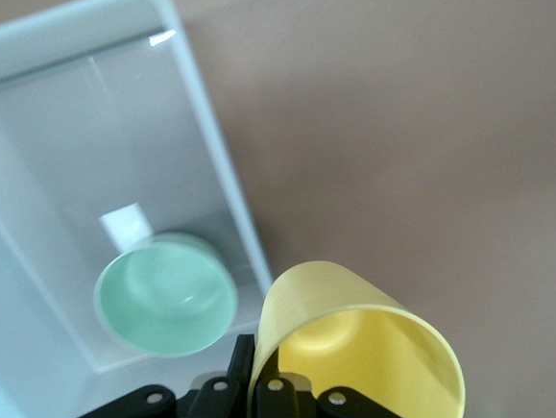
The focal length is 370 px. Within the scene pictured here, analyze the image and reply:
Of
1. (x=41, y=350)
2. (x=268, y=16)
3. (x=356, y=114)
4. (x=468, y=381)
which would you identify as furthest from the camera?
(x=468, y=381)

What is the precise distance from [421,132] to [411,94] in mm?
36

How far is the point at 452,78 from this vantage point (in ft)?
1.064

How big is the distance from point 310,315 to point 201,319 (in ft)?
0.933

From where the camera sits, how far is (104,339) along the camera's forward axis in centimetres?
39.3

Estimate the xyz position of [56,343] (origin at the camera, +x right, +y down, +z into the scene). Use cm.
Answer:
(-22.2, 13.5, 36.9)

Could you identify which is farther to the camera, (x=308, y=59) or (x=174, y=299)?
(x=174, y=299)

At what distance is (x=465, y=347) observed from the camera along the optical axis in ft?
1.475

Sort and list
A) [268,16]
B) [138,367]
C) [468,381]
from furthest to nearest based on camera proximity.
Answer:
[468,381] → [138,367] → [268,16]

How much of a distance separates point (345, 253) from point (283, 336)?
0.261 m

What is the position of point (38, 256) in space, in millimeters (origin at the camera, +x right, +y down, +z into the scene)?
(-226, 44, 349)

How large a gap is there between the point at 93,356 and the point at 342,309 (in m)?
0.375

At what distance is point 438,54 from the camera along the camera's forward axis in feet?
1.035

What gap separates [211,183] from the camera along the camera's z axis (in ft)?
1.109

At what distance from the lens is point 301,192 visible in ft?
1.153

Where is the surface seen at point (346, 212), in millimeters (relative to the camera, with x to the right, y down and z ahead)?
(67, 4, 364)

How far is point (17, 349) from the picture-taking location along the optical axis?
325mm

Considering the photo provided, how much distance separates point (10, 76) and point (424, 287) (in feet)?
1.411

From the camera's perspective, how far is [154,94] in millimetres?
305

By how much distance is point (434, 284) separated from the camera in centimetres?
40.8

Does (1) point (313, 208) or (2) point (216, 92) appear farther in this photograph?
(1) point (313, 208)

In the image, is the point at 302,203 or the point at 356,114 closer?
the point at 356,114

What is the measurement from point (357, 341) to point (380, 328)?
18 millimetres
